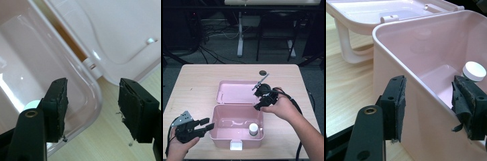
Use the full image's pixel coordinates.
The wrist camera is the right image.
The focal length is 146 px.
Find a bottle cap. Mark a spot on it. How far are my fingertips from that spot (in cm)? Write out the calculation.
Where the fingertips would meet: pixel (430, 88), depth ≈ 11.2 cm
Bottle cap: pixel (474, 71), depth ≈ 25.9 cm
Forward = object depth - fingertip depth = 25.9 - 11.2 = 14.7 cm
Right of the fingertips ≈ 9.3 cm
Down from the fingertips ≈ -2.2 cm
Distance = sqrt(forward^2 + right^2 + down^2) = sqrt(14.7^2 + 9.3^2 + (-2.2)^2) = 17.5 cm
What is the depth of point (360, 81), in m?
0.25
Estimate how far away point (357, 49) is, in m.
0.30
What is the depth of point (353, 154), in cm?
4.6
